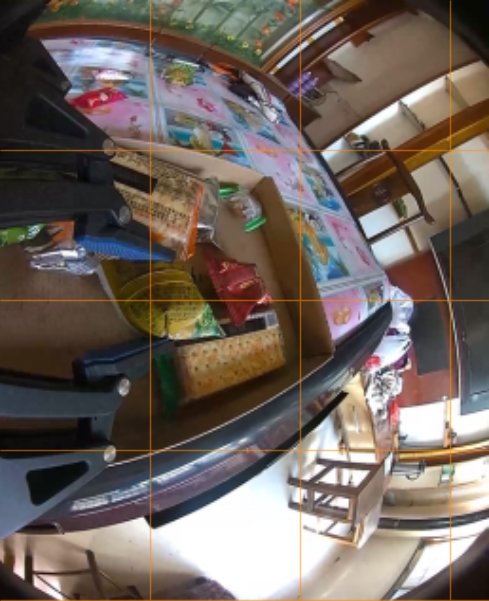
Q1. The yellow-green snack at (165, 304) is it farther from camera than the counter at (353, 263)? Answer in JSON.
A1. {"value": false}

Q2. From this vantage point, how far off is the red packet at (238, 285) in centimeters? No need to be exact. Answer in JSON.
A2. {"value_cm": 15}

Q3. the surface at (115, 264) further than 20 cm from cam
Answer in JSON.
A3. {"value": false}

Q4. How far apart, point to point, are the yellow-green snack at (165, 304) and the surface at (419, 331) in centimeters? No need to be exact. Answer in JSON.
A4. {"value_cm": 168}

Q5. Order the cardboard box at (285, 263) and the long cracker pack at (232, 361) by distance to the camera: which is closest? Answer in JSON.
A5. {"value": "long cracker pack"}

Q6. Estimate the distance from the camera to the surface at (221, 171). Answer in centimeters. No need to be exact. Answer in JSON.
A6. {"value_cm": 21}

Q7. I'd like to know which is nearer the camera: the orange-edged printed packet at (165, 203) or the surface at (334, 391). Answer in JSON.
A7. {"value": "orange-edged printed packet at (165, 203)"}

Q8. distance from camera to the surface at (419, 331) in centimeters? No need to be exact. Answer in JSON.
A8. {"value_cm": 114}

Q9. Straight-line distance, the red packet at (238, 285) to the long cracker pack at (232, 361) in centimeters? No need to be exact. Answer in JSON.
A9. {"value_cm": 5}

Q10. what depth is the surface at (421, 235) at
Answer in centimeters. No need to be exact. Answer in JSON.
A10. {"value_cm": 105}

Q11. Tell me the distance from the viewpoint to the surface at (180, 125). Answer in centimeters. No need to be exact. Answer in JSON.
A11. {"value_cm": 24}

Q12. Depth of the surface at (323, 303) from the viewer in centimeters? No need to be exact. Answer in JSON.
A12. {"value_cm": 27}

